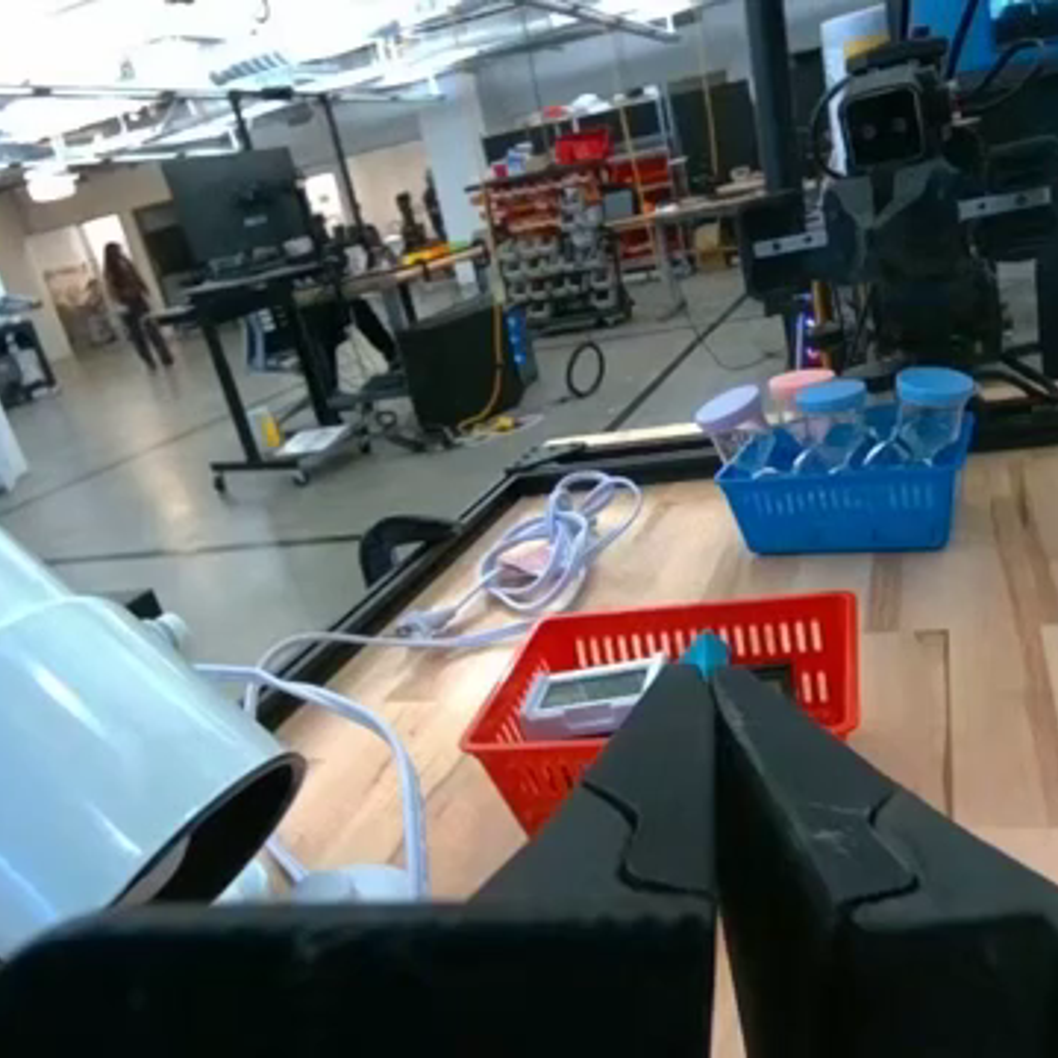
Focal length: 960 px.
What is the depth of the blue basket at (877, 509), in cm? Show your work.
Actual span ≈ 13.8 cm
Edge pixels: (741, 530), (959, 481)
Apparent span = sqrt((959 - 741)^2 + (530 - 481)^2) = 223 px
Depth = focal length * actual span / apparent span = 960 * 13.8 / 223 = 59.4 cm
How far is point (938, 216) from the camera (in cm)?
52.8
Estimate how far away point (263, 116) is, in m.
4.964
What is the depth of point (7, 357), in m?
5.062
